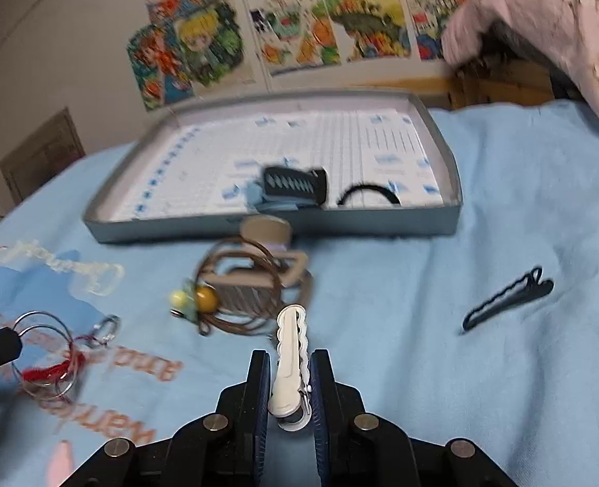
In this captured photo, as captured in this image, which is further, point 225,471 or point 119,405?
point 119,405

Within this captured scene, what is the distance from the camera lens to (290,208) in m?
0.213

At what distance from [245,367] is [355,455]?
0.093 m

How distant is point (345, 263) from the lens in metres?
0.215

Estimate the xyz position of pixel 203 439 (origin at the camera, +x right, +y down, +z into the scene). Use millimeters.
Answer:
(-23, 47, 66)

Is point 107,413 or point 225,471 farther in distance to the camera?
point 107,413

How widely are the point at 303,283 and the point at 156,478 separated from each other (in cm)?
14.8

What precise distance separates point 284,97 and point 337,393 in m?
0.415

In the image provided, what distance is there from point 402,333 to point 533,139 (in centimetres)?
29.6

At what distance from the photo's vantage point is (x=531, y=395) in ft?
0.291

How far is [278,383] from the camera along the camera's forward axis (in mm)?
109

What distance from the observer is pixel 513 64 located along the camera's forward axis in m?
0.610

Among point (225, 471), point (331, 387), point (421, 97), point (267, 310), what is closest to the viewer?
point (225, 471)

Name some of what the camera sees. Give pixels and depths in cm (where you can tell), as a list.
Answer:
- white hair clip (290, 360): 11.8 cm
- grey tray (450, 219): 21.8 cm
- black hair tie (366, 191)
- red cord bracelet (47, 373)
- black hair clip (510, 298): 13.5 cm

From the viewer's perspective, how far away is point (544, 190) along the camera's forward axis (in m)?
0.208

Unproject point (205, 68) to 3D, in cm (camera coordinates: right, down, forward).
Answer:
(-35.4, -69.4, 108.9)

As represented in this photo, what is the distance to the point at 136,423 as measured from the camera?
118mm

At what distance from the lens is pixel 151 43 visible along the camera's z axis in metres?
1.043
